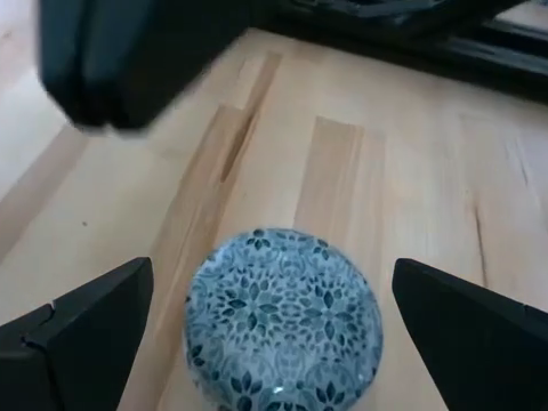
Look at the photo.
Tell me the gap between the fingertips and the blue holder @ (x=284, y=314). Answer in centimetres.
1.4 centimetres
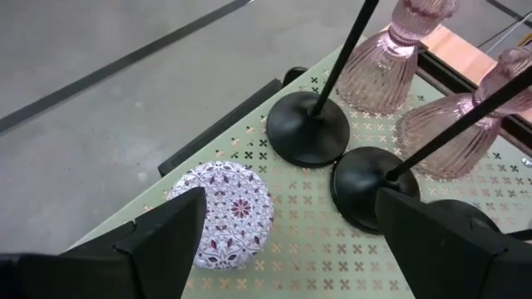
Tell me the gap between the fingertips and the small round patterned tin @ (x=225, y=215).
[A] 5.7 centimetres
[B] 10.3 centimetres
[A] 5.7 centimetres
